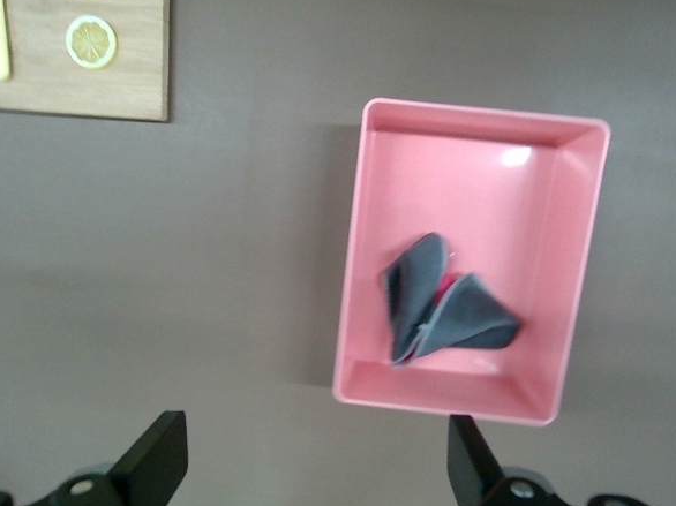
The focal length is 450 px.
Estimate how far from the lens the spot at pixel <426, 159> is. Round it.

Roughly 0.54 meters.

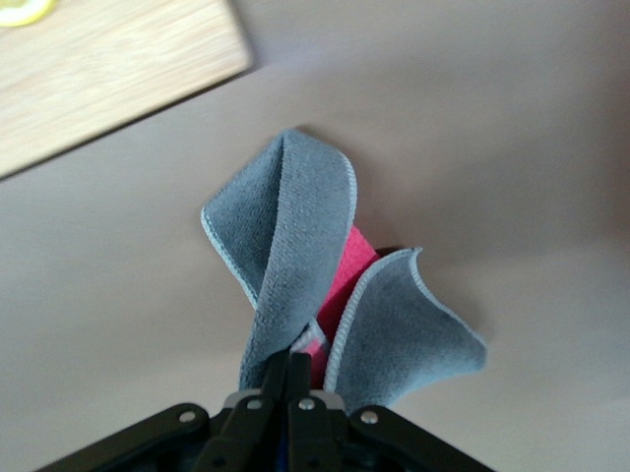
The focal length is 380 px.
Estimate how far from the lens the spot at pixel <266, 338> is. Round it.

Roughly 0.16 meters.

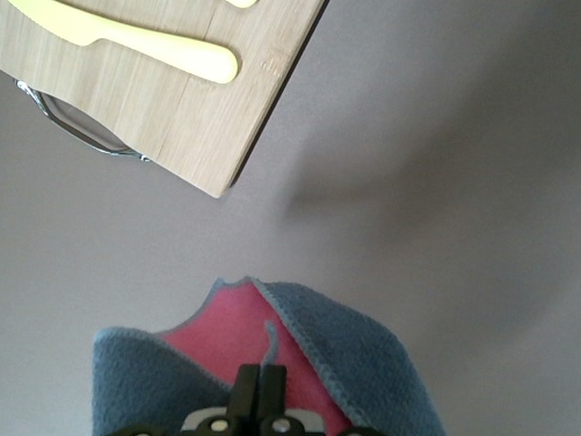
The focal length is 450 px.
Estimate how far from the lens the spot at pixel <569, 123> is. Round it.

Roughly 0.27 meters.

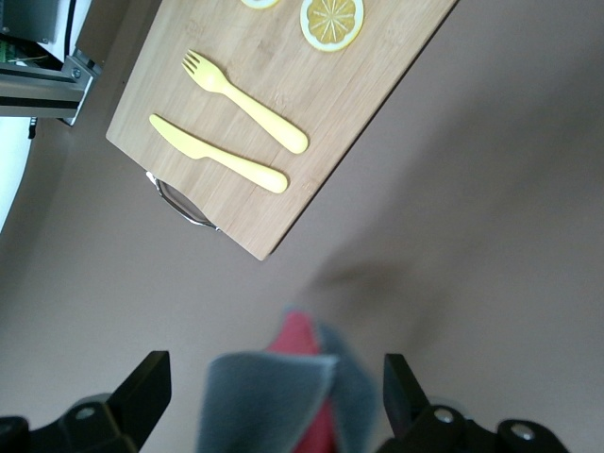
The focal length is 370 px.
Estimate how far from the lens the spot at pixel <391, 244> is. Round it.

Roughly 0.39 meters.

